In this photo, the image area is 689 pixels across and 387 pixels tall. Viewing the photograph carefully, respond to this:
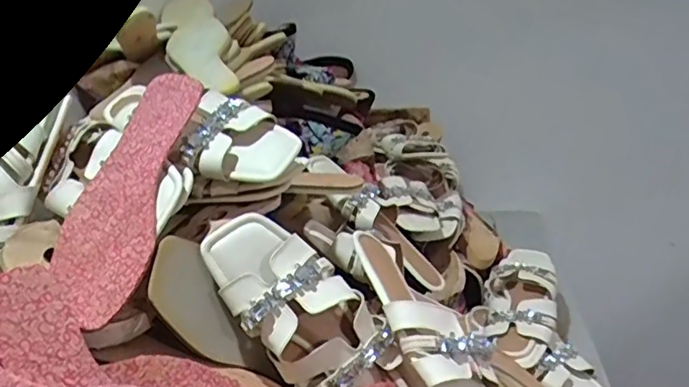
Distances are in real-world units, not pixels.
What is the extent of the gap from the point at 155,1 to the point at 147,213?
621 millimetres

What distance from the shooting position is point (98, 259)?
469 mm

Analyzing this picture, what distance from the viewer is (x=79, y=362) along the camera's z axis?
0.429 meters

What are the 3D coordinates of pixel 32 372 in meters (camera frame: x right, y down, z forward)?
(-0.229, 0.132, 0.420)

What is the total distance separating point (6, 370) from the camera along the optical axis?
415 millimetres

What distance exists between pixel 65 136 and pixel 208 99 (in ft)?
0.503

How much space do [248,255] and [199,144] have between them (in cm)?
11.2

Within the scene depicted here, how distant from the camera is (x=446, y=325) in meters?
0.518

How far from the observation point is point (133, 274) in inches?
18.03

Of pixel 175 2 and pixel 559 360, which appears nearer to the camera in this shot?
pixel 559 360

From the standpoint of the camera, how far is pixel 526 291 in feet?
2.983

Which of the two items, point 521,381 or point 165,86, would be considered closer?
point 165,86

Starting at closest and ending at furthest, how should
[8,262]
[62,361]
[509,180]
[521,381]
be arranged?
[62,361] < [8,262] < [521,381] < [509,180]

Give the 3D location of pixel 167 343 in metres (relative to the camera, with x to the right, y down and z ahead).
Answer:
(-0.159, 0.135, 0.515)

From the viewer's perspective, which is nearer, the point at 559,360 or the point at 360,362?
the point at 360,362

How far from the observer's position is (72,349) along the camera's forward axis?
43.1cm

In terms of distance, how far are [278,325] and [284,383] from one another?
2.90 inches

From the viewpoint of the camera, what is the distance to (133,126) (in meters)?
0.531

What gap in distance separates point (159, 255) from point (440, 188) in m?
0.669

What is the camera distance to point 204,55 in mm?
746

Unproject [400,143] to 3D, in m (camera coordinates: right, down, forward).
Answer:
(0.099, -0.088, 1.002)

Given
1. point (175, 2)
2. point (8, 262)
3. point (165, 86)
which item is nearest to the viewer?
point (8, 262)

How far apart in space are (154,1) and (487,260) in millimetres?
727
